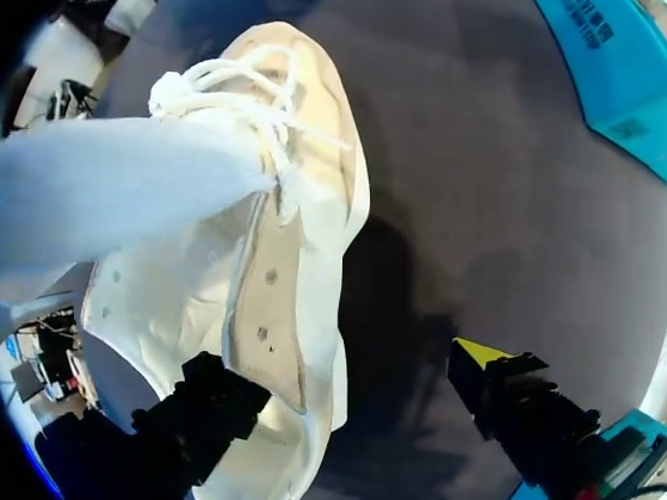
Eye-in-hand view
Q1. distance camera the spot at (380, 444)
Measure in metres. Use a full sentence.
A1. Looking through the camera, the spot at (380, 444) is about 0.163 m away.

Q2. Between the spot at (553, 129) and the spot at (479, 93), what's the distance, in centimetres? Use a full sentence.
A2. A straight line from the spot at (553, 129) to the spot at (479, 93) would be 7.9 cm long.

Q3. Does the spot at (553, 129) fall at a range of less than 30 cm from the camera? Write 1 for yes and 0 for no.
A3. 1

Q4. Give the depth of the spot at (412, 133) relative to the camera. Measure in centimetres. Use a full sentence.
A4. From the lens, the spot at (412, 133) is about 15.4 cm away.

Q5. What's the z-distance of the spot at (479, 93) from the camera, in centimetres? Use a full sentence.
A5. From where the picture was taken, the spot at (479, 93) is about 14.6 cm away.

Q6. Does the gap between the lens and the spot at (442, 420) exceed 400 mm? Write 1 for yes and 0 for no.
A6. 0

